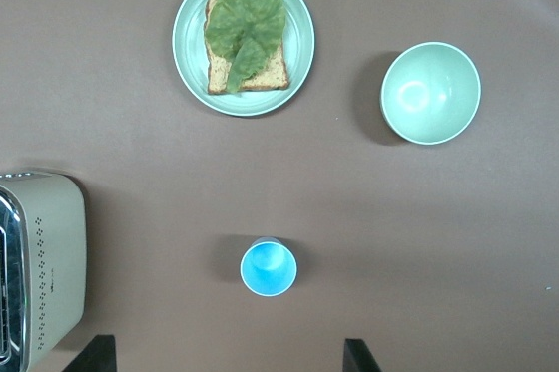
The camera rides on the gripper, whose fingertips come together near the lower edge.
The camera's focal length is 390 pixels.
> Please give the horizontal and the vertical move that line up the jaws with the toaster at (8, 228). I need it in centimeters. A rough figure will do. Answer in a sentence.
Go 26 cm left and 2 cm up.
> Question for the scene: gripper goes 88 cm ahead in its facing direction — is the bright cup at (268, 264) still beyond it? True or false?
False
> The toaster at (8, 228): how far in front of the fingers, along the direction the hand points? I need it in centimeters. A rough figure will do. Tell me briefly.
26 cm forward.
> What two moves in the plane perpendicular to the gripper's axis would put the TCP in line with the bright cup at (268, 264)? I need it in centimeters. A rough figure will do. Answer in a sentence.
It's 3 cm right and 5 cm down in the gripper's frame.
